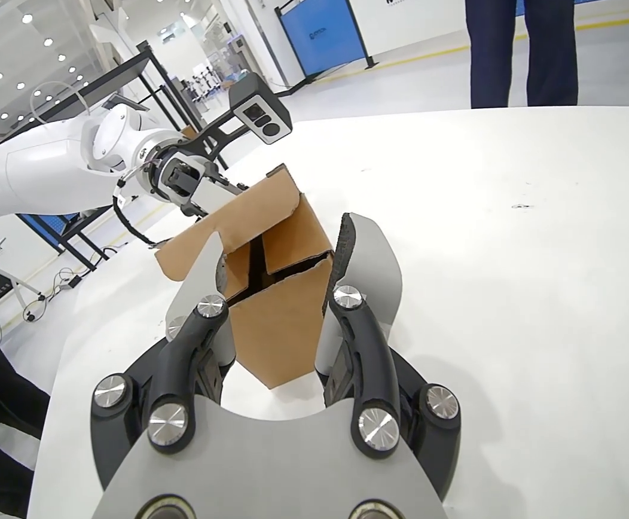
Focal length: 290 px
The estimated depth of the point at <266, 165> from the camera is 52.1 cm.
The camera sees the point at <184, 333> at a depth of 7.4 cm.
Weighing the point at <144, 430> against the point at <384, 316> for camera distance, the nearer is the point at <144, 430>.
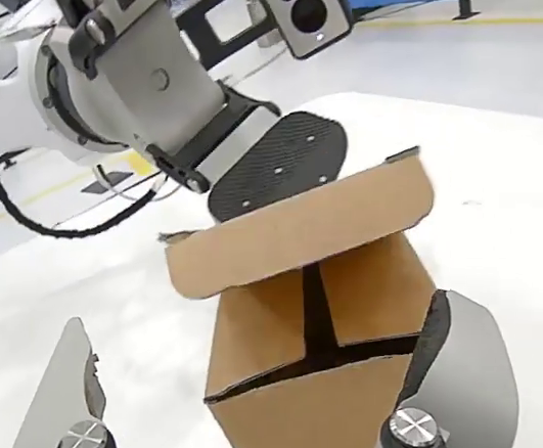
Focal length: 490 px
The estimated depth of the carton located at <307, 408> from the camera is 15.8 cm.
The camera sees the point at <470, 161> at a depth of 42.0 cm.
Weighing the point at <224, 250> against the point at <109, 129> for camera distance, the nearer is the point at <224, 250>.
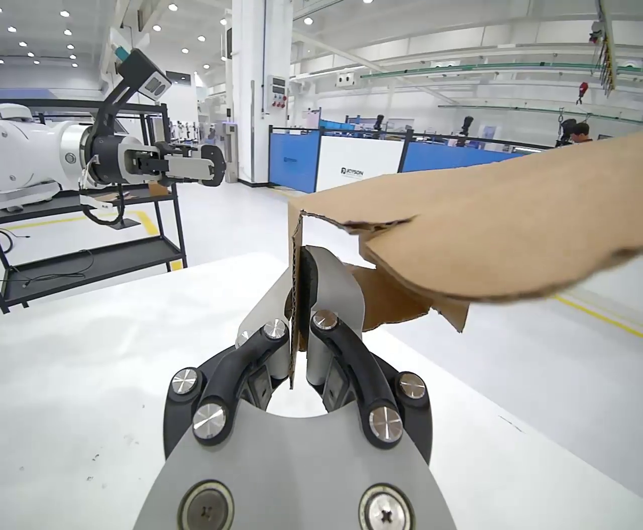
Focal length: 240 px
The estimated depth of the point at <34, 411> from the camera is 27.8 cm.
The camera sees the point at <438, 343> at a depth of 137.1 cm.
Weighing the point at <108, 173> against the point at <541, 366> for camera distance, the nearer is the point at <108, 173>.
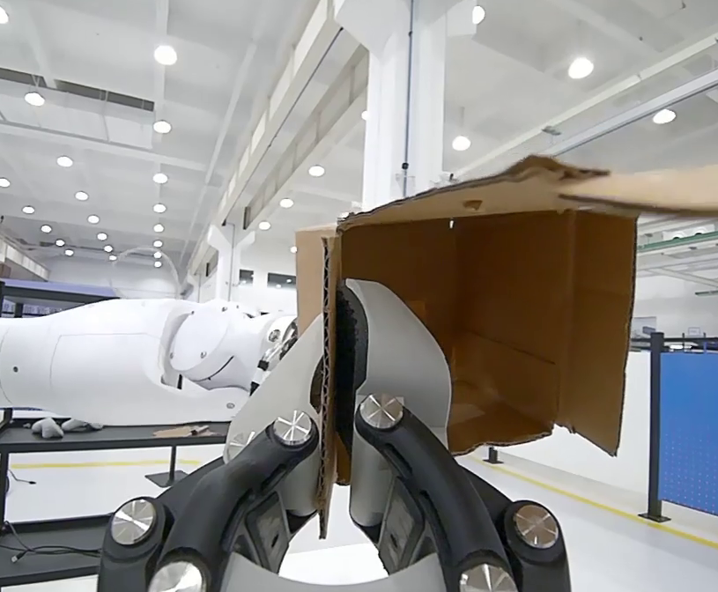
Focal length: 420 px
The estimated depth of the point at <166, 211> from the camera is 534.5 cm.
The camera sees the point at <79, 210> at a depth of 512.9 cm.
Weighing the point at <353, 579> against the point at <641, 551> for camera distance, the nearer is the point at <353, 579>.
